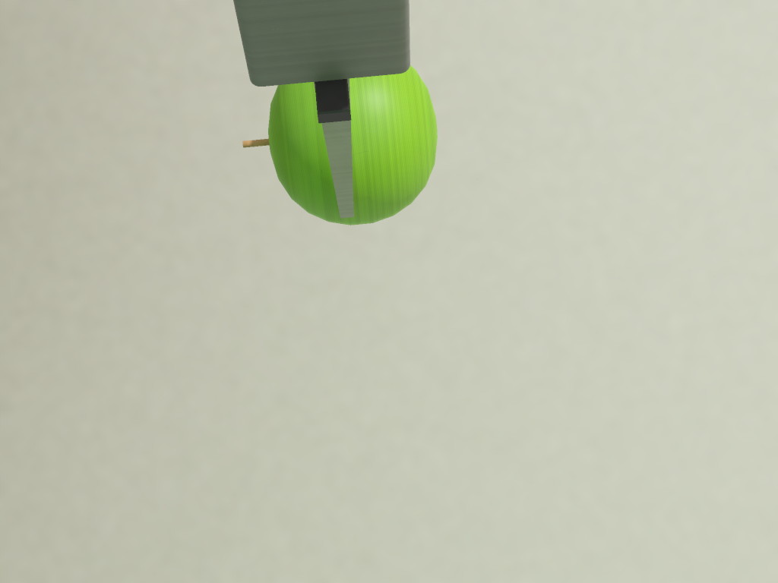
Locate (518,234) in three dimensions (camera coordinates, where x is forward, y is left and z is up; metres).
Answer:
(1.497, -0.132, 0.058)

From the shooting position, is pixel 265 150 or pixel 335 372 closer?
pixel 335 372

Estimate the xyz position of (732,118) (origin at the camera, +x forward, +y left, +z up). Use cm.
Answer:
(154.5, -36.0, 18.2)

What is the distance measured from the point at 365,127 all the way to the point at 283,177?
0.04 m

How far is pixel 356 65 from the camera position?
40.9 centimetres

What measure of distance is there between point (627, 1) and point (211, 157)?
1.584 ft

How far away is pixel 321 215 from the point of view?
54.9 centimetres

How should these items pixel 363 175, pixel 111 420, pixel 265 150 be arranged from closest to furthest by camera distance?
pixel 363 175 < pixel 111 420 < pixel 265 150

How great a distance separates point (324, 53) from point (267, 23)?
22 mm

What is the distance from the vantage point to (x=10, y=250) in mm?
1496

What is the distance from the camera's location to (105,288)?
1479 millimetres

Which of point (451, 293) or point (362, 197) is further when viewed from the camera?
point (451, 293)

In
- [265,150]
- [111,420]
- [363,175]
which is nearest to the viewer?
[363,175]

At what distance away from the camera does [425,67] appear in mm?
1572

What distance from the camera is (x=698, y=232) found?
4.906ft

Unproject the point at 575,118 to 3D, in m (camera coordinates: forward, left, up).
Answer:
(1.547, -0.196, 0.183)

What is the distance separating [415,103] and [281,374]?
0.93 meters

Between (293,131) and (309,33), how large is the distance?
139 millimetres

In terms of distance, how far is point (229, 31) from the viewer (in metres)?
1.59

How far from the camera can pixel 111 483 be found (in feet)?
4.60

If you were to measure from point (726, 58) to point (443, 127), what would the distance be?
31.5 centimetres

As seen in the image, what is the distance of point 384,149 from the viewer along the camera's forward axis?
52.6cm

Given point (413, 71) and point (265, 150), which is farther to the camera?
point (265, 150)
